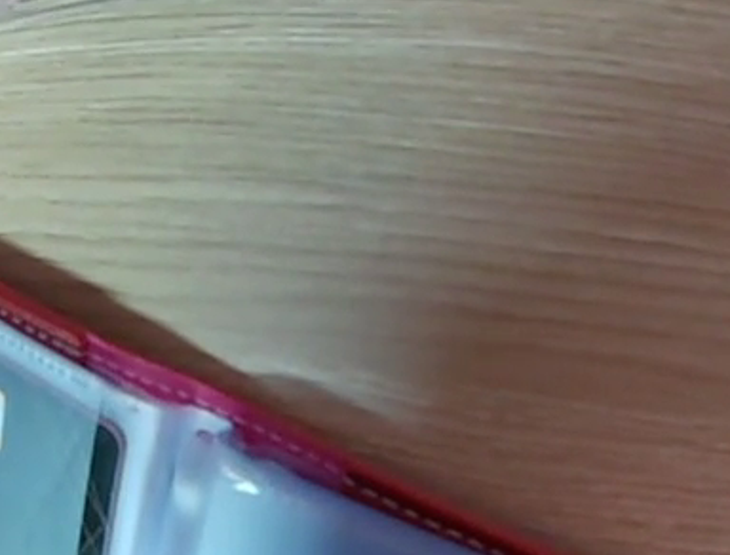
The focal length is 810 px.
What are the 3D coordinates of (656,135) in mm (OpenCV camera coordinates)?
(33, -16, 85)

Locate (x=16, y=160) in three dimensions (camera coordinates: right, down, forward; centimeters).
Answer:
(-5.5, -1.9, 11.7)

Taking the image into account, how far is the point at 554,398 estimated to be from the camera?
0.308 ft

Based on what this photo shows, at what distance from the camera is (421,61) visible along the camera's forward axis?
0.304 feet

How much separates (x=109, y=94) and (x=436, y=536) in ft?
0.248

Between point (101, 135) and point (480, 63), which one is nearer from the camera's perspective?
point (480, 63)

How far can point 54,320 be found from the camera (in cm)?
11.4

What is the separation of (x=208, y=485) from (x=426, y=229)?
0.046 metres

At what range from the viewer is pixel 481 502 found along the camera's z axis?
3.91 inches

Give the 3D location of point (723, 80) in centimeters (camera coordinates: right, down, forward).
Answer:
(4.0, -2.2, 8.1)

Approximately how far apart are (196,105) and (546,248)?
4.9 cm

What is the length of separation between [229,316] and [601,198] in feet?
0.168

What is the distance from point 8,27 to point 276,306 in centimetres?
6.4

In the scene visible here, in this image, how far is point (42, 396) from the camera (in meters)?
0.111

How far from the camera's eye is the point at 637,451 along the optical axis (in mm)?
91

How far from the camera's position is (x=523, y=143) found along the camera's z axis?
3.55 inches

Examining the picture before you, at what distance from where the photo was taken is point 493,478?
98mm

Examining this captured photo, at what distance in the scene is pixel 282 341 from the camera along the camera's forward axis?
10.5 cm

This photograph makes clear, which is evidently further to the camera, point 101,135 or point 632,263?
point 101,135

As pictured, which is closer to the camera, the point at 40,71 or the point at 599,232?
the point at 599,232
